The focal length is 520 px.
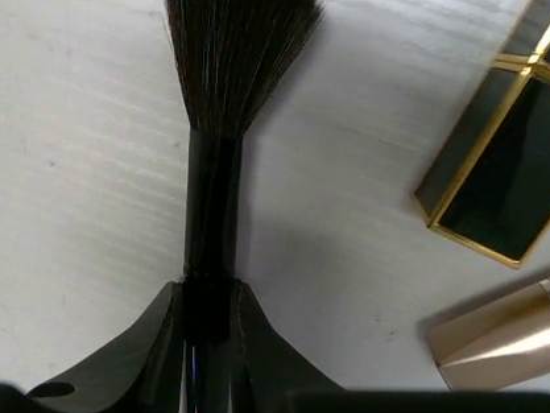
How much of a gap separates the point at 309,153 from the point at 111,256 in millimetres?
65

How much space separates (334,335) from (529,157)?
0.071m

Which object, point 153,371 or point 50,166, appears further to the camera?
point 50,166

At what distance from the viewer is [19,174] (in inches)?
5.62

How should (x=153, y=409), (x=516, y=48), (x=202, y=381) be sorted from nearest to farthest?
(x=153, y=409), (x=516, y=48), (x=202, y=381)

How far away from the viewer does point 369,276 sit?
0.143 meters

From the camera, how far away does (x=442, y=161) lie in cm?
12.5

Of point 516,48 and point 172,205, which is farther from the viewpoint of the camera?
point 172,205

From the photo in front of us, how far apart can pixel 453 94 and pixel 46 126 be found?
0.343ft

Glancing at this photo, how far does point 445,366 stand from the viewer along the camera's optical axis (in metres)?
0.132

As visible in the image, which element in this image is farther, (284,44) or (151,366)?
(284,44)

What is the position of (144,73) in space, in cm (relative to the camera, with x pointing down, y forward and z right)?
(-3.4, 13.1, -3.3)

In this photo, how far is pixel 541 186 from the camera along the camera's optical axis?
11.2cm

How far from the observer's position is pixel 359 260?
5.59 inches

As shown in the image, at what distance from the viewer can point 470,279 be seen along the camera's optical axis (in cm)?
14.0

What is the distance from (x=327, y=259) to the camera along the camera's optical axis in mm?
143

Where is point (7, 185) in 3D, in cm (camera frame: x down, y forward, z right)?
(-0.6, 14.4, -7.8)

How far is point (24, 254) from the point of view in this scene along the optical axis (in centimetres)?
15.1

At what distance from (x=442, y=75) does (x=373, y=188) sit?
31mm

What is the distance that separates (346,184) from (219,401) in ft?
0.231

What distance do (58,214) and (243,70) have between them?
0.069 m

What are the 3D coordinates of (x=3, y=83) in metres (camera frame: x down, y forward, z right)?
(-0.033, 0.135, -0.073)

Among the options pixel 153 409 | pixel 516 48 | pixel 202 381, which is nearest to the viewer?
pixel 153 409
